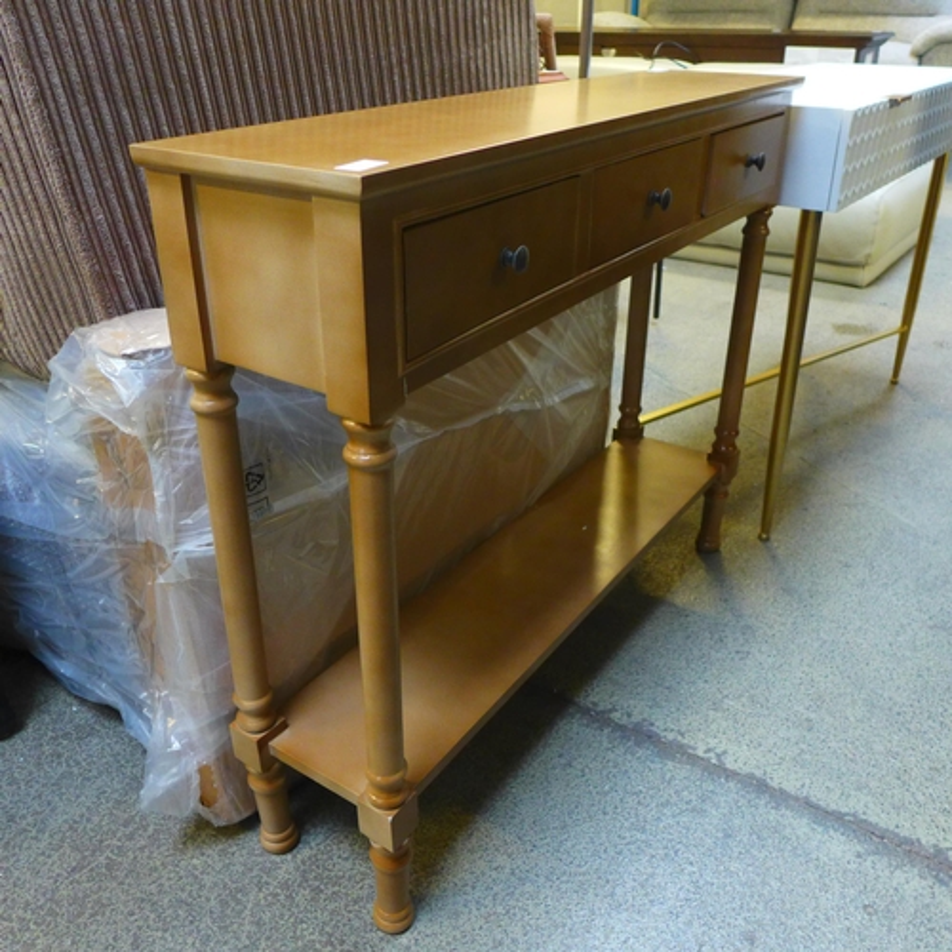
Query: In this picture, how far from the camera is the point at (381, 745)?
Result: 1.56 metres
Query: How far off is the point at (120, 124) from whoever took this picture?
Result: 1.57 metres
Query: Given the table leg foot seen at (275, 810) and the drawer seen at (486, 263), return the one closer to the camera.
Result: the drawer
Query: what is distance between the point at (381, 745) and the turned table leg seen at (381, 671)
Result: 0.10 metres
